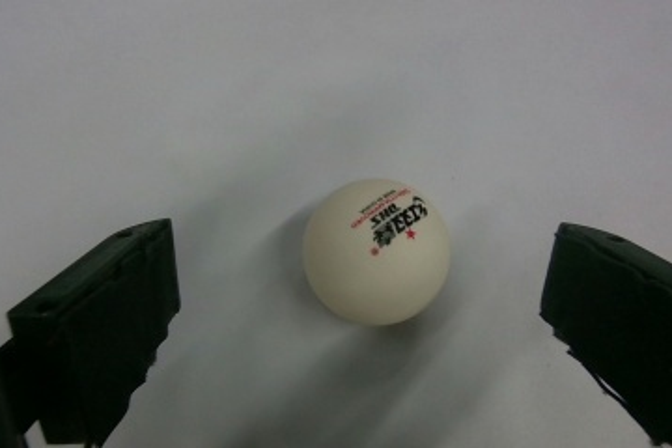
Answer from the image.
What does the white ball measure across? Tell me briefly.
Close to 3.7 centimeters.
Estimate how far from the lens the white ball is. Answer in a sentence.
I'd estimate 9.3 centimeters.
